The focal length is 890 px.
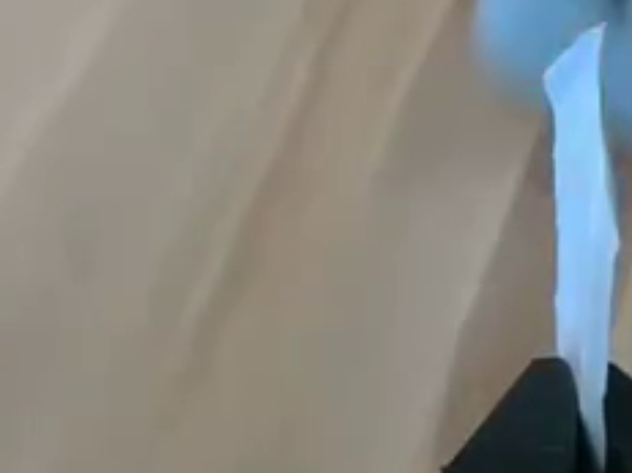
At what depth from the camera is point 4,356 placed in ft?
0.84

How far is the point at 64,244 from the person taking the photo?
0.878 feet

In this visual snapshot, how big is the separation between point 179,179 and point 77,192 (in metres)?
0.03

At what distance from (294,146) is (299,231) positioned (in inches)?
1.08

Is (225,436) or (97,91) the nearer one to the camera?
(225,436)

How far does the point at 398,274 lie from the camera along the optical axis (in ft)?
0.88

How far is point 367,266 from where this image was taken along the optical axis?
269 millimetres

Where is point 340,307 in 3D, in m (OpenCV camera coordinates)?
(0.008, 0.021, 0.264)

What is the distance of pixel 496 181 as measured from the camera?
0.915ft

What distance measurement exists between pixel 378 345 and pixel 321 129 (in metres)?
0.07

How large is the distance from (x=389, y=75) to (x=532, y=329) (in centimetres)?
9.4

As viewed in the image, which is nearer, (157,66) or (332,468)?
(332,468)

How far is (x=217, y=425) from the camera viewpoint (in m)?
0.25

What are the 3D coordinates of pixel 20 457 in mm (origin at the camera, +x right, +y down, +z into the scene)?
(-75, 58, 249)

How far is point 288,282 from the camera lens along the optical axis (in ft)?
0.87

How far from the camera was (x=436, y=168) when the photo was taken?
280 millimetres

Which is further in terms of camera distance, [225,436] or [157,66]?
[157,66]

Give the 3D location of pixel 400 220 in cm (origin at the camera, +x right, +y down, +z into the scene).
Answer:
(2.7, -0.5, 27.4)

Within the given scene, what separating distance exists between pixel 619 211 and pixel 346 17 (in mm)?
109

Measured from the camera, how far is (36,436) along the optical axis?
9.87 inches

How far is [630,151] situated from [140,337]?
0.16 metres
